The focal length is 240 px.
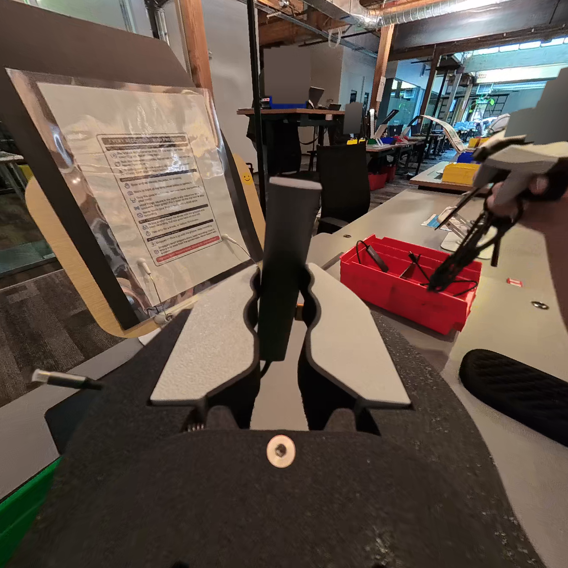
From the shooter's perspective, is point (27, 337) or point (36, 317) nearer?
point (27, 337)

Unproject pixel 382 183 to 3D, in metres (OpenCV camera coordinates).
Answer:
(1.926, -1.978, 4.679)

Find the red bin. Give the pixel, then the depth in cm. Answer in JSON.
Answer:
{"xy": [408, 295], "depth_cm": 52.4}

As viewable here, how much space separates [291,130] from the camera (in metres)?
2.795

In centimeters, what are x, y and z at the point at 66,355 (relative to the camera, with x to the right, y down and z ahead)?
(-124.7, 40.9, 136.4)

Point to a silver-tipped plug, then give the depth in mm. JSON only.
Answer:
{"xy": [61, 379], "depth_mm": 188}

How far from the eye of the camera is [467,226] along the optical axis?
1.029 meters

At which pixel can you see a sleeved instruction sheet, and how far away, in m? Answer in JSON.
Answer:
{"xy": [147, 196], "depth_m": 0.347}

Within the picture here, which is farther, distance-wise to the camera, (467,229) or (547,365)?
(467,229)

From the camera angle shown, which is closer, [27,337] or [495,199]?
[495,199]

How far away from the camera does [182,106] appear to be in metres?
0.368

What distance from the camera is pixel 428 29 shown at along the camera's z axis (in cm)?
456.2

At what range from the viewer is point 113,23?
283.8cm

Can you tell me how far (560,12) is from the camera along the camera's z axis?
366.0 cm

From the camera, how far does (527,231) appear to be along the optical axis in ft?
3.630

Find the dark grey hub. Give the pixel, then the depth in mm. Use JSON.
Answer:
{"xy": [289, 230], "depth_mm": 105}

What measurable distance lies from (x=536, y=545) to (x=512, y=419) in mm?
156

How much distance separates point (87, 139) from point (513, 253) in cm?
129.3

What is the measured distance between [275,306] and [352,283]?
0.529 meters

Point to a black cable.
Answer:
(461, 249)

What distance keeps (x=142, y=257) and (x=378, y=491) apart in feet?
1.260

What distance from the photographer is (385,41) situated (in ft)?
15.973

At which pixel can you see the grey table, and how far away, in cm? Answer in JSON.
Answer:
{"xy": [507, 322], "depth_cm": 55.8}
